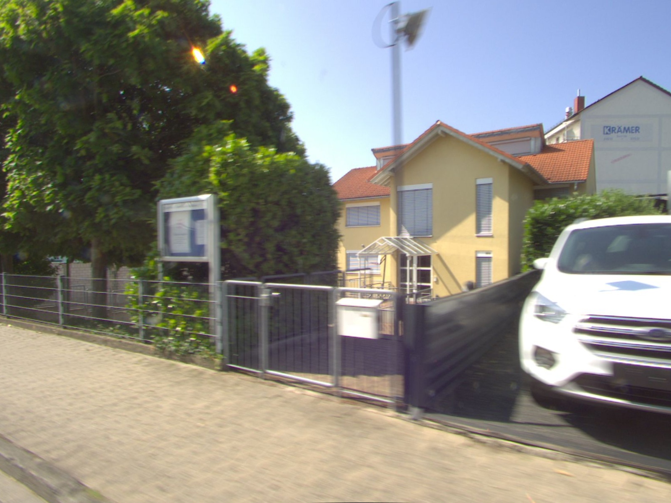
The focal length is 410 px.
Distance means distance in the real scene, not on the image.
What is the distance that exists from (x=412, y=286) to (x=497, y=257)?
173 inches

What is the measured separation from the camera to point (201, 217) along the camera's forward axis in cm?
538

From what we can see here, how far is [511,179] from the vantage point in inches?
711

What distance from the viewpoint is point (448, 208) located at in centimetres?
1930

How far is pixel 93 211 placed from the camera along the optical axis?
283 inches

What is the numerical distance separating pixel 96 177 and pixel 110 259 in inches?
144

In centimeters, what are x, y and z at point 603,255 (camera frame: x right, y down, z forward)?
(305, 4, 452)

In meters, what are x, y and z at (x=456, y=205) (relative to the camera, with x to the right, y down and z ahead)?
(5.70, -2.08, 19.07)

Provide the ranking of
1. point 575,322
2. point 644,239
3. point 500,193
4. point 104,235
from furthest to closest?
point 500,193, point 104,235, point 644,239, point 575,322

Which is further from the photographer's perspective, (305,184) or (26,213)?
(26,213)

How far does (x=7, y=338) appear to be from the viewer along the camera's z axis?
23.7 feet

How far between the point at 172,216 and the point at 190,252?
597 mm

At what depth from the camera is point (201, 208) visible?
5.29 m

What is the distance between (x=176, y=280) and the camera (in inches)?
240

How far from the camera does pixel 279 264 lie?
5.96m

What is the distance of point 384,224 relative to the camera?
92.6 feet

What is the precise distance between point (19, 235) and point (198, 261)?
21.8 ft

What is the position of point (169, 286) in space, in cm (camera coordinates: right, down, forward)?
(-224, 46, 574)

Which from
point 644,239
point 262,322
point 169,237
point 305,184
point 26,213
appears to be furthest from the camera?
point 26,213

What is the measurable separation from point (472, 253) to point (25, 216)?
52.6 feet

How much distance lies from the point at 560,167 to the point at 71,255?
920 inches

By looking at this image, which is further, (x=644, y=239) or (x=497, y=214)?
(x=497, y=214)

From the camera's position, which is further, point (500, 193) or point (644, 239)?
point (500, 193)
